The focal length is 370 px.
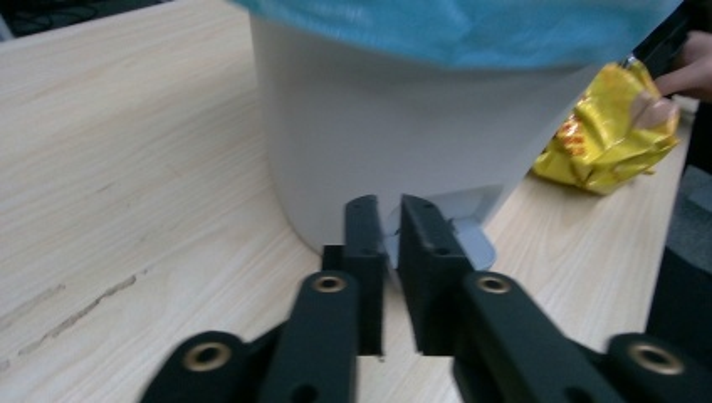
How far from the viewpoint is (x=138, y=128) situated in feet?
1.00

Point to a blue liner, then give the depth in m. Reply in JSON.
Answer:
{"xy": [469, 32], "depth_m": 0.103}

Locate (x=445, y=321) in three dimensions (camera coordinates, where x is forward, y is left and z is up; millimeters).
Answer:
(81, -20, -27)

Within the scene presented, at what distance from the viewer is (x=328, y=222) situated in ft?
0.70

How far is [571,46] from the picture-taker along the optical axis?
0.12 metres

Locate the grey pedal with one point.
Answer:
(465, 240)

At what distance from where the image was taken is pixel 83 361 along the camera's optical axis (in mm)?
188

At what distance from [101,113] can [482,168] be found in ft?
1.04

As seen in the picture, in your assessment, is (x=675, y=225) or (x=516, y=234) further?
(x=675, y=225)

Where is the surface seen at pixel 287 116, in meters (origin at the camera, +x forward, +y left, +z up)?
(0.174, 0.033, 0.041)

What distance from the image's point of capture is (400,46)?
106mm

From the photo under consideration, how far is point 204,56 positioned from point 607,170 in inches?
15.58

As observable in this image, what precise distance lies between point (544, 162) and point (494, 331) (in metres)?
0.28

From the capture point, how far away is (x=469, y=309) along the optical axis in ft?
0.23

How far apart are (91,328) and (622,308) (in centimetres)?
33.1

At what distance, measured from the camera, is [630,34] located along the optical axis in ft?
0.41

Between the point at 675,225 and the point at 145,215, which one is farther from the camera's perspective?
the point at 675,225

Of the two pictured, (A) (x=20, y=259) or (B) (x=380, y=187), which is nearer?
(B) (x=380, y=187)

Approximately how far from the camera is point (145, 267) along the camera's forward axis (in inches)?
8.92
